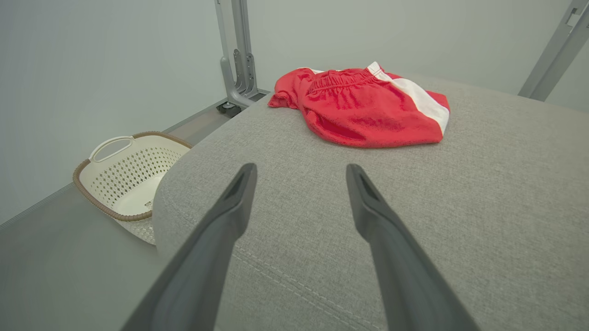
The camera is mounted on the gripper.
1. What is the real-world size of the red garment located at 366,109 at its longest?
19.0 centimeters
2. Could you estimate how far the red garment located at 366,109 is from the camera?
25.7 centimeters
